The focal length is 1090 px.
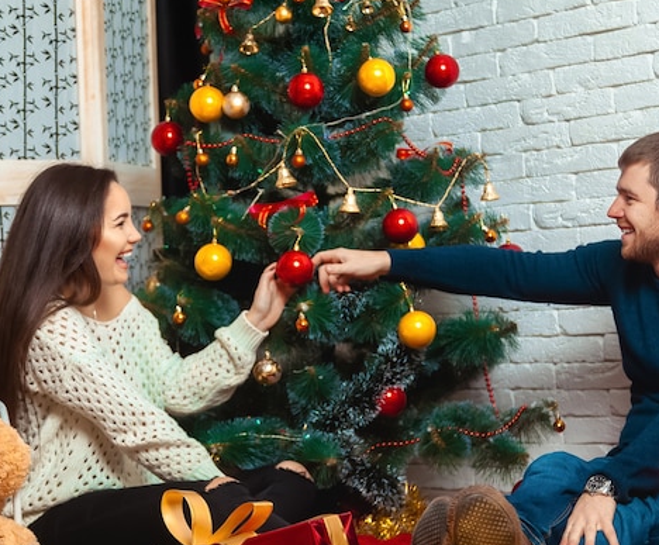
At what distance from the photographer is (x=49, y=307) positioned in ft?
7.67

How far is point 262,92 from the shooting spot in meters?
2.71

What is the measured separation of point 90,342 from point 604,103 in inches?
64.2

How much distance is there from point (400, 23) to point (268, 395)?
102 centimetres

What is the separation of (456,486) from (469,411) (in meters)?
0.73

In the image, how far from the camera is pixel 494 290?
264cm

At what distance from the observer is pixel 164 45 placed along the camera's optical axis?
355 cm

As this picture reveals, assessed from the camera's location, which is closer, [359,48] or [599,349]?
[359,48]

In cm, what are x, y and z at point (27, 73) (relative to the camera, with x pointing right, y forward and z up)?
(-85, 311, 56)

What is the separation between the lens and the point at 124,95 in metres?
3.45

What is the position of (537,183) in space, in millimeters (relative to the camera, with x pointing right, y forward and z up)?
(620, 3245, 265)

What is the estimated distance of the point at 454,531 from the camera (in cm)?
201

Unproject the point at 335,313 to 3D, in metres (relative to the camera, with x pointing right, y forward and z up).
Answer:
(0.02, 2.67, -0.10)

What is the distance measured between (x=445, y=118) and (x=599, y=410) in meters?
1.01

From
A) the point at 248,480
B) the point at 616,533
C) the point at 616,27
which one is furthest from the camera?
the point at 616,27

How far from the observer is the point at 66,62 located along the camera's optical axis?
321 cm

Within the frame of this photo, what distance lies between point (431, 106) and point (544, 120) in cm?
38

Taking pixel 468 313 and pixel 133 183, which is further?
pixel 133 183

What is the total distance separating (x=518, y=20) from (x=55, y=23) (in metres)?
1.36

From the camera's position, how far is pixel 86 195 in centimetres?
243

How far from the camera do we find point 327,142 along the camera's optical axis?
2.68m

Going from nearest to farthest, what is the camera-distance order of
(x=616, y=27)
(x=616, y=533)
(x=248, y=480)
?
(x=616, y=533) < (x=248, y=480) < (x=616, y=27)

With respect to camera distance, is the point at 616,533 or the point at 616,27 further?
the point at 616,27
